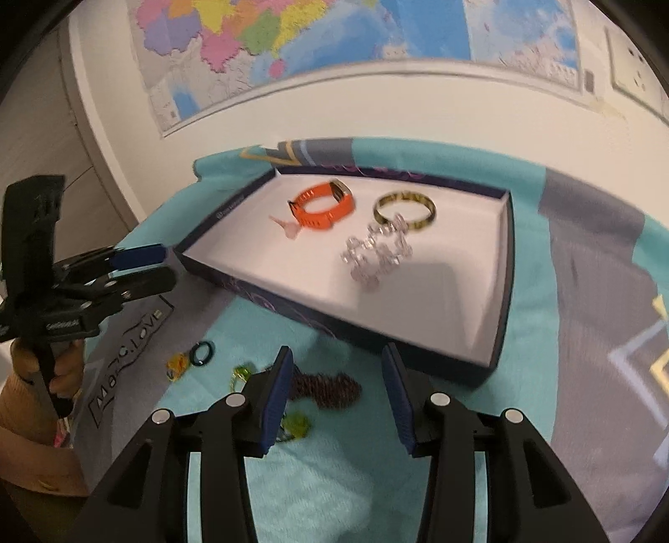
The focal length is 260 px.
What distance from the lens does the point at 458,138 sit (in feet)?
0.814

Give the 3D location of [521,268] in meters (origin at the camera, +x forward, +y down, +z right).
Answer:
(0.170, -0.017, 0.152)

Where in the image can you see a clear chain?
[374, 255]

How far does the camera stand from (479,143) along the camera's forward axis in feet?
0.779

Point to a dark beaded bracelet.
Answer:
[326,389]

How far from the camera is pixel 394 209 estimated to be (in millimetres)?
246

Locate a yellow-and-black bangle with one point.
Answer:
(404, 210)

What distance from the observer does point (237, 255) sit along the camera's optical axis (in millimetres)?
249

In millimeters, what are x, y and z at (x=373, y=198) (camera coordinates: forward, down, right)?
(266, -99, 40)

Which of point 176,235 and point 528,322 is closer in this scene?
point 528,322

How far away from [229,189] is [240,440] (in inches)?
16.55

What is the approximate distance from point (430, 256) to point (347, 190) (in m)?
0.109

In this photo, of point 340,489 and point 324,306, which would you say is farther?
point 324,306

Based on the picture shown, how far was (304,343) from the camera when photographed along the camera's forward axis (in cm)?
16.8

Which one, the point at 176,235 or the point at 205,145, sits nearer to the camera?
the point at 176,235

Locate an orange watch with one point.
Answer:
[322, 207]

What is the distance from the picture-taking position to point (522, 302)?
15.1 cm

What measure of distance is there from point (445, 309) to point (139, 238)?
19.28 inches

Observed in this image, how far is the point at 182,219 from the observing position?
35.5cm

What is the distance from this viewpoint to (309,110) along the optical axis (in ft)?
1.046

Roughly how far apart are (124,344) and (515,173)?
0.474m

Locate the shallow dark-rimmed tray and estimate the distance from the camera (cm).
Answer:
[504, 293], 13.7 cm
